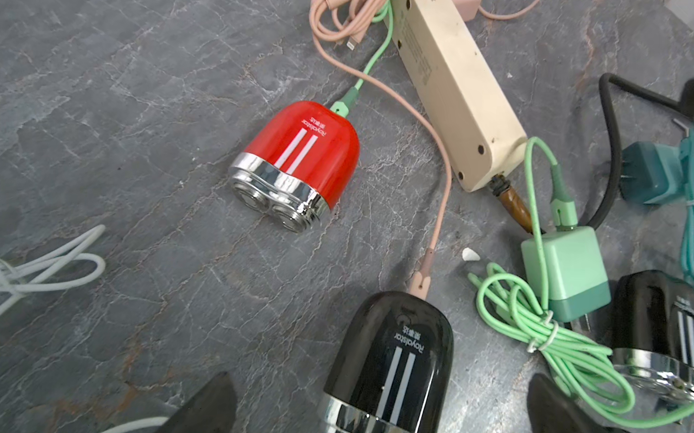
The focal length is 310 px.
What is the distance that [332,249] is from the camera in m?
0.186

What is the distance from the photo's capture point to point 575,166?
226 millimetres

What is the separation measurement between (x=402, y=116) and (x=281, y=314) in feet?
0.492

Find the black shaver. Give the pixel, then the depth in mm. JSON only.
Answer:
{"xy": [389, 364], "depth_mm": 136}

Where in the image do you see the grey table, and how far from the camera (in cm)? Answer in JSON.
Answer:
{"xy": [105, 87], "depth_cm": 20.6}

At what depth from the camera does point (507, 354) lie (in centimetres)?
17.3

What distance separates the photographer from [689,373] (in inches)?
5.72

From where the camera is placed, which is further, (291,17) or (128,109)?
(291,17)

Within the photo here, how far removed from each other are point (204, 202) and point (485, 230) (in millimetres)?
175

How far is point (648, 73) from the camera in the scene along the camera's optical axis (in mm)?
275

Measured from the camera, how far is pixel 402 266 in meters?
0.186

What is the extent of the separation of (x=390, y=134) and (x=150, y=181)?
14.8cm

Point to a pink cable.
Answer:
[446,191]

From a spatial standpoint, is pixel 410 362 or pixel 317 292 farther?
pixel 317 292

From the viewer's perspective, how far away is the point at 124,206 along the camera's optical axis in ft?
0.601

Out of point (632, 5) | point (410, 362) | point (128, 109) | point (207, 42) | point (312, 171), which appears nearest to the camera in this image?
point (410, 362)

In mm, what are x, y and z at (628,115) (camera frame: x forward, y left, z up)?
(253, -259, 88)

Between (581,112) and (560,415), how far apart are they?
0.266 meters

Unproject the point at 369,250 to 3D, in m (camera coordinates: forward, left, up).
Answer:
(0.187, -0.015, -0.019)

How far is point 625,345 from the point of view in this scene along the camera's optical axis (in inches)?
6.41
